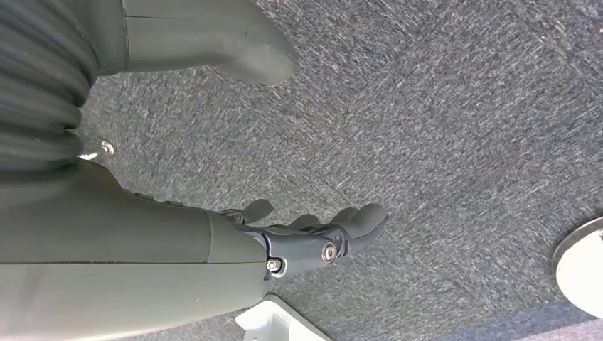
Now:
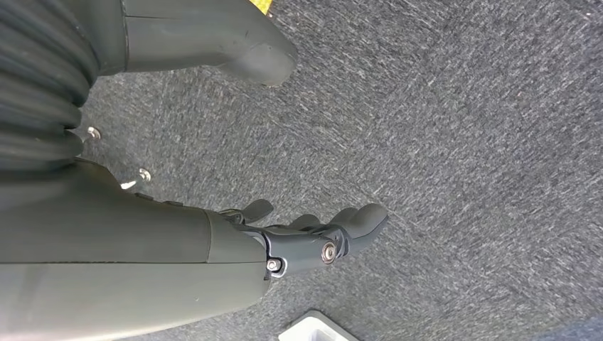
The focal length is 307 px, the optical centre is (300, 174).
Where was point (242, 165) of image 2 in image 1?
[210, 147]
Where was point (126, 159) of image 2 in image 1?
[88, 130]
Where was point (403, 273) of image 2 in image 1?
[359, 263]
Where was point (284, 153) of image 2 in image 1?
[254, 138]
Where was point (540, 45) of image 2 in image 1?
[499, 60]
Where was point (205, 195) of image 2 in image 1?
[171, 174]
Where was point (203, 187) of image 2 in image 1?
[169, 165]
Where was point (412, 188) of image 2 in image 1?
[374, 183]
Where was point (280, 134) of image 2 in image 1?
[251, 119]
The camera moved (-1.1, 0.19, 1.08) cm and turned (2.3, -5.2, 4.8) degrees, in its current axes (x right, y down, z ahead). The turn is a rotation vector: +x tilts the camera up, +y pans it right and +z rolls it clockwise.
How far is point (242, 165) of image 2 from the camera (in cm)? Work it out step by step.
In image 1: (210, 147)
Lens distortion: small
Without the rotation = (210, 147) rotated by (-2.3, 5.2, -4.8) degrees = (238, 166)
Shift in x = 238 - 242 = -4 px, too small to triangulate
Depth by eye: about 76.3 cm
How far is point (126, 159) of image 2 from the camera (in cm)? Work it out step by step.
In image 1: (88, 130)
Lens distortion: small
Without the rotation = (88, 130) rotated by (-2.3, 5.2, -4.8) degrees = (125, 160)
Shift in x = 125 - 126 = -1 px, too small to triangulate
Depth by eye: about 89.9 cm
